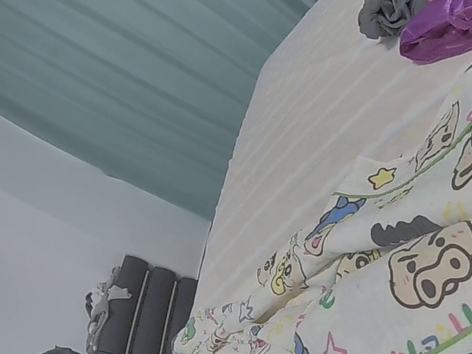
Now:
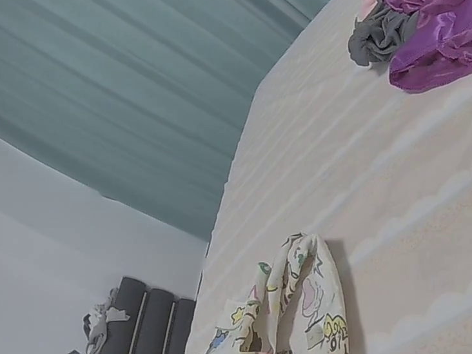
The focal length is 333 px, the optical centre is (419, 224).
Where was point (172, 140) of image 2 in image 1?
[176, 119]
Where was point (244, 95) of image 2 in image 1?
[248, 74]
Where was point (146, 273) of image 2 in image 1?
[149, 252]
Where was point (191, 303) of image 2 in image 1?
[193, 281]
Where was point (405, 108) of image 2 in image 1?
[415, 78]
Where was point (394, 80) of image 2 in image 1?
[404, 52]
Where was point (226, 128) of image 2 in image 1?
[230, 108]
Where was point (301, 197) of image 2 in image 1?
[308, 168]
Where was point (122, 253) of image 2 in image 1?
[125, 231]
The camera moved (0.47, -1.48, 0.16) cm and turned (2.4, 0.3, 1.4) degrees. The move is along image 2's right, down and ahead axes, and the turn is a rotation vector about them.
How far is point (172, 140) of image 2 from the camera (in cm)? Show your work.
In image 1: (176, 119)
Lens distortion: too large to triangulate
Estimated depth ≈ 157.7 cm
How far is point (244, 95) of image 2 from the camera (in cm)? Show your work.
In image 1: (248, 74)
Lens distortion: too large to triangulate
Estimated depth ≈ 155.0 cm
